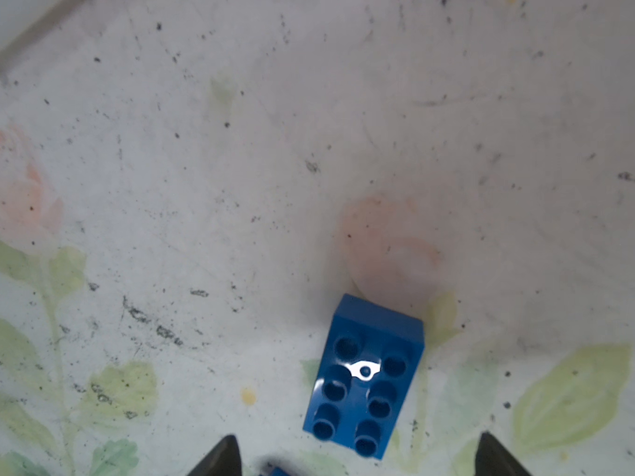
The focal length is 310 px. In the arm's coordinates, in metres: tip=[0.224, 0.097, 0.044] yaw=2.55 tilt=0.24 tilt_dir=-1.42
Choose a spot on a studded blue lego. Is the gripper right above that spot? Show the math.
Studded blue lego: at (364, 377)
Spot straight below the gripper: (367, 412)
Gap right in the picture ≈ -0.001 m
Gap up in the picture ≈ 0.012 m
Picture right, in the arm's axes = (cos(yaw), sin(yaw)) = (cos(2.55), sin(2.55)) = (-0.830, 0.558)
Picture up, in the arm's axes = (-sin(yaw), cos(yaw)) = (-0.558, -0.830)
Move = gap right × picture right + gap up × picture up = -0.001 × (-0.830, 0.558) + 0.012 × (-0.558, -0.830) = (-0.006, -0.011) m
Goal = tip + move = (0.224, 0.097) + (-0.006, -0.011) = (0.218, 0.086) m
Length of the move = √((-0.006)² + (-0.011)²) = 0.013 m
Lined up (within 0.02 m)? 0.013 < 0.02, so yes
